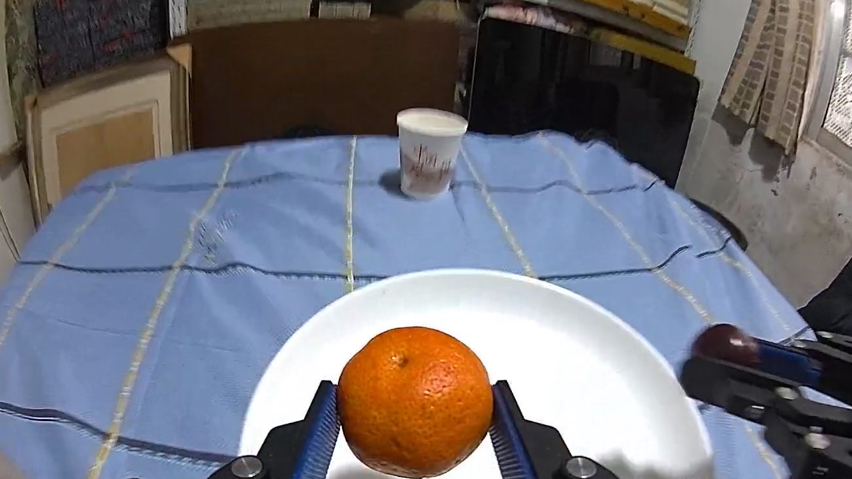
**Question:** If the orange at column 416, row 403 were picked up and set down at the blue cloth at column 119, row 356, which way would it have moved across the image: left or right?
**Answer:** left

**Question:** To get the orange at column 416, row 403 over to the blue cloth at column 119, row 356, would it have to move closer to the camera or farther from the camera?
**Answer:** farther

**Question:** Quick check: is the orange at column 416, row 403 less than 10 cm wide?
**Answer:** yes

